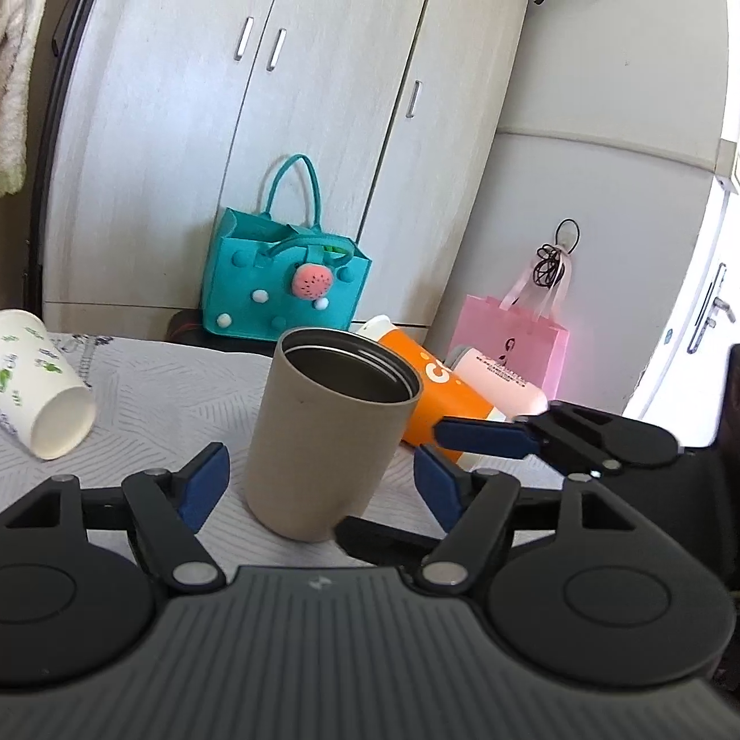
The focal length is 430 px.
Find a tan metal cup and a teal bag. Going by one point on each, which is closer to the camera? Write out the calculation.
Tan metal cup: at (338, 402), depth: about 17.6 cm
Teal bag: at (272, 278), depth: about 74.8 cm
Compare the depths: 17.6 < 74.8
Closer: tan metal cup
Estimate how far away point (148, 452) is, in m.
0.249
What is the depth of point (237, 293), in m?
0.749
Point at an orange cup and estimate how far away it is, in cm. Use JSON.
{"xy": [446, 394], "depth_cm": 31.6}
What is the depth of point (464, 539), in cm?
6.9
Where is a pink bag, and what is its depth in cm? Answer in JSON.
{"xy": [525, 340], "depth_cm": 87.8}
